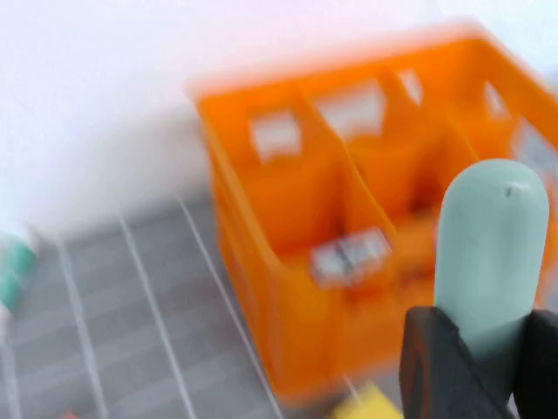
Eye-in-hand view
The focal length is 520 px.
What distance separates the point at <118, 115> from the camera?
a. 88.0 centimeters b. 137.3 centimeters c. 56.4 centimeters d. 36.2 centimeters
d
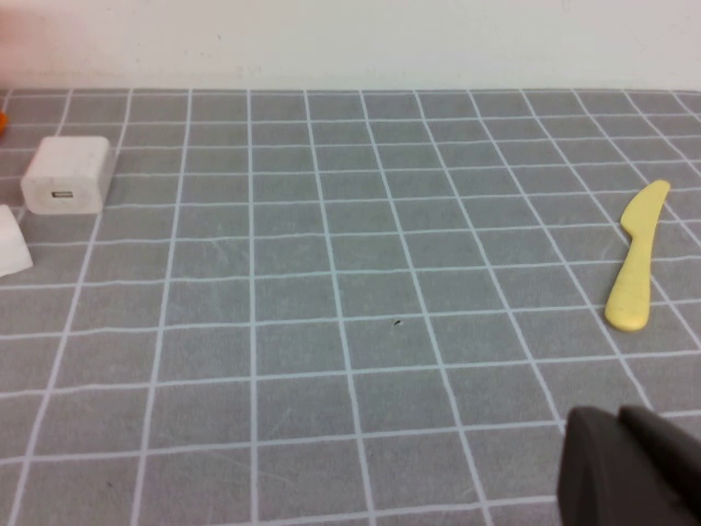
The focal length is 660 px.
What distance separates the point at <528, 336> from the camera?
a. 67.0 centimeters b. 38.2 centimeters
b
